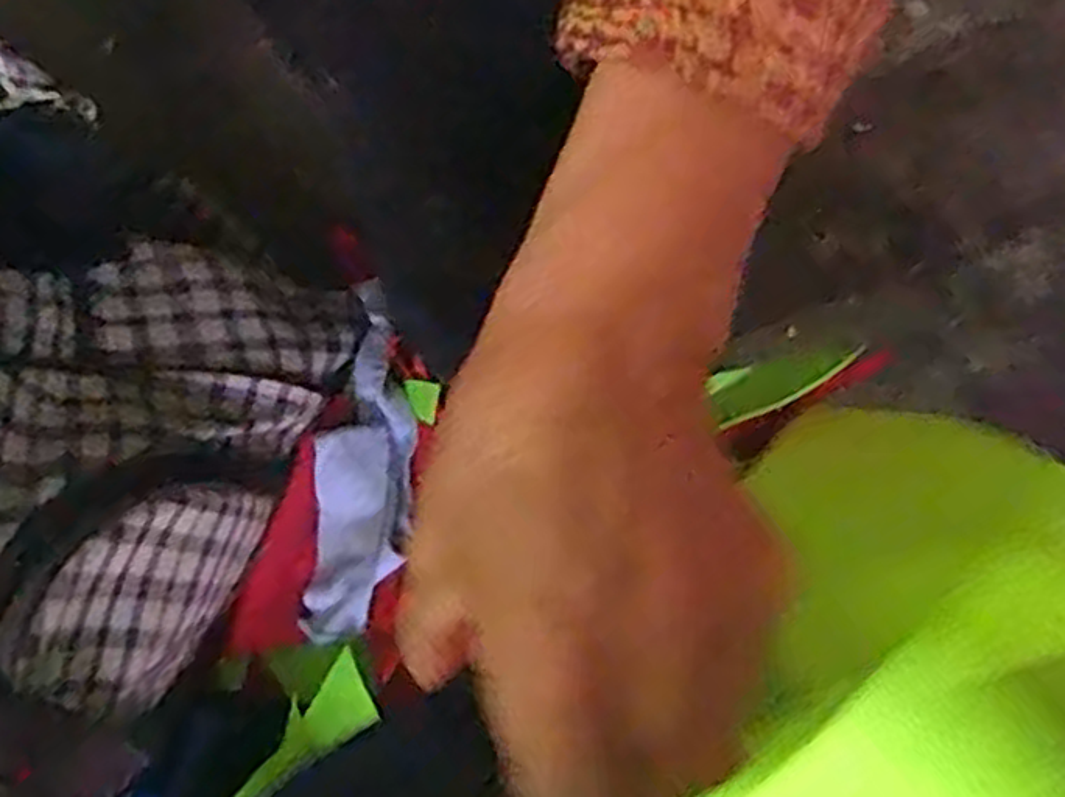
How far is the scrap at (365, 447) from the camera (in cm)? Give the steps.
Endpoints: (374, 281), (337, 641)
Actual size ≈ 16.7 cm
Apparent size = √((374 - 337)² + (641 - 281)²) = 362 px
Focal length ≈ 1030 px
Distance from the camera = focal length × actual size / apparent size = 1030 × 16.7 / 362 = 47.5 cm
